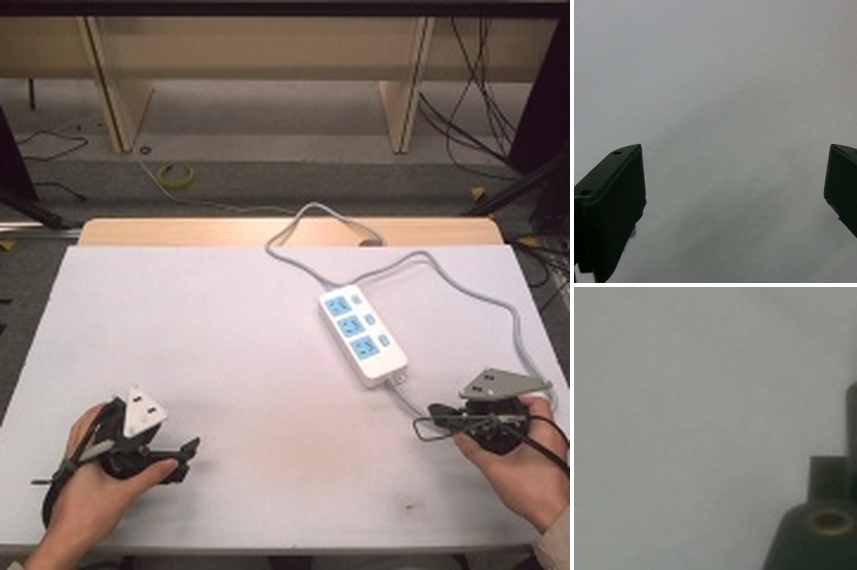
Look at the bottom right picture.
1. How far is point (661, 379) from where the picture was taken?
It's roughly 17.1 cm from the lens.
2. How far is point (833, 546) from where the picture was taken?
It's roughly 6.7 cm from the lens.
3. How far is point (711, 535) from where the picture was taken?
It's roughly 15.1 cm from the lens.
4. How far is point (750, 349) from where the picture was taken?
It's roughly 17.1 cm from the lens.
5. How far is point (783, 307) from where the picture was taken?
It's roughly 17.5 cm from the lens.
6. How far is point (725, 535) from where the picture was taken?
It's roughly 15.0 cm from the lens.
